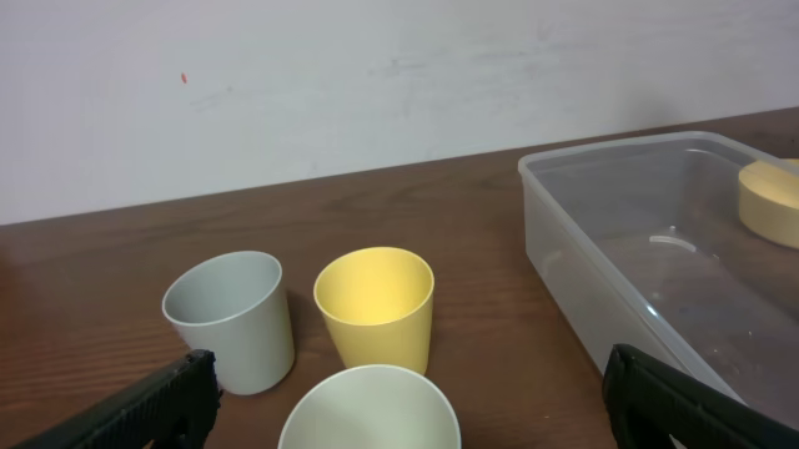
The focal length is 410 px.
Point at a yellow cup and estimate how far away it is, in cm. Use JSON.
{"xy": [372, 288], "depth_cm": 30.0}
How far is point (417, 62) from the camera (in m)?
0.525
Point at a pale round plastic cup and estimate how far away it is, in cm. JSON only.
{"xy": [222, 306], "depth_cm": 30.5}
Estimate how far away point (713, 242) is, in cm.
35.4
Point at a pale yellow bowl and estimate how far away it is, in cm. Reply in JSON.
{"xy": [767, 182], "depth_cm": 29.9}
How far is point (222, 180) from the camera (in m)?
0.576
